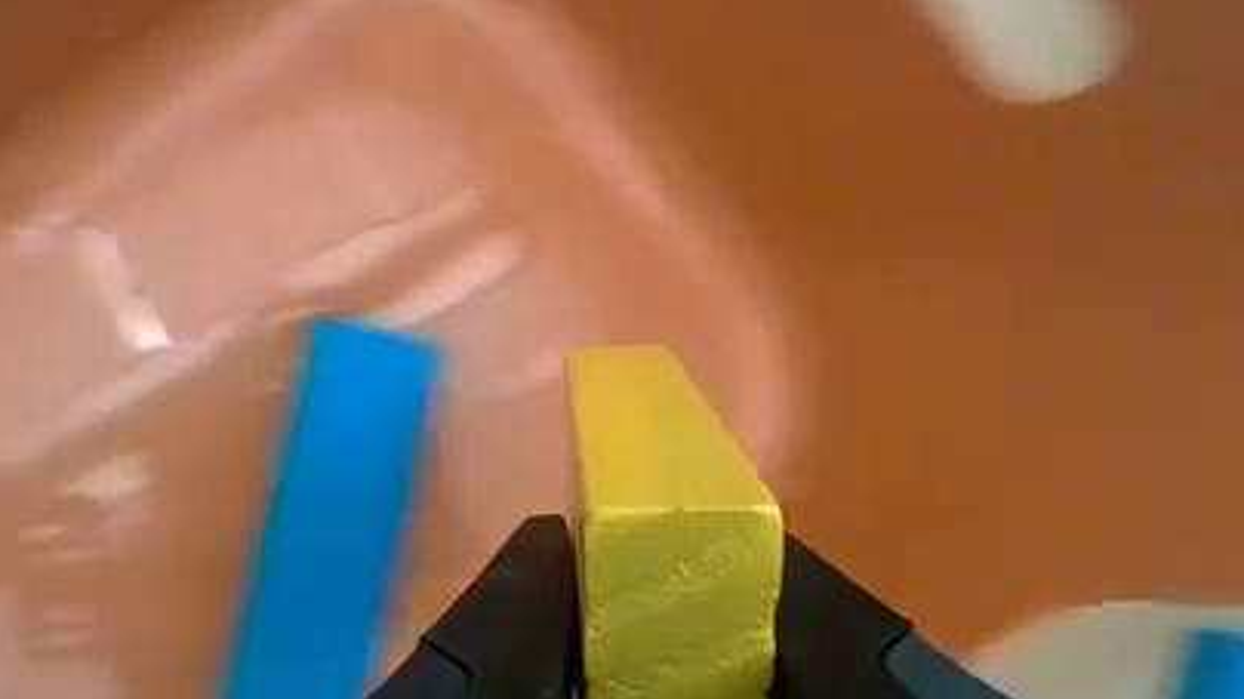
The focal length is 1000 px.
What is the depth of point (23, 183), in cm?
17.8
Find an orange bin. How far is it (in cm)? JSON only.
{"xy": [13, 115], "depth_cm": 16.7}
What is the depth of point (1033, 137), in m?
0.15
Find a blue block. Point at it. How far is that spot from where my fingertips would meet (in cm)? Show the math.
Where the fingertips would meet: pixel (612, 577), depth ≈ 11.0 cm
Blue block: pixel (343, 497), depth ≈ 18.2 cm
Forward = object depth − fingertip depth = 18.2 − 11.0 = 7.2 cm
Right of the fingertips ≈ -4.2 cm
Down from the fingertips ≈ -0.2 cm
Total distance = √(forward² + right² + down²) = √(7.2² + (-4.2)² + (-0.2)²) = 8.3 cm
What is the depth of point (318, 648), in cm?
17.9
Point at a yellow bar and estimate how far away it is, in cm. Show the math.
Pixel: (678, 528)
Opposite edges: (580, 579), (780, 571)
Apparent span = √((780 − 580)² + (579 − 571)²) = 200 px
Physical span ≈ 1.5 cm
Distance from the camera = focal length × physical span / apparent span = 1000 × 1.5 / 200 = 7.5 cm
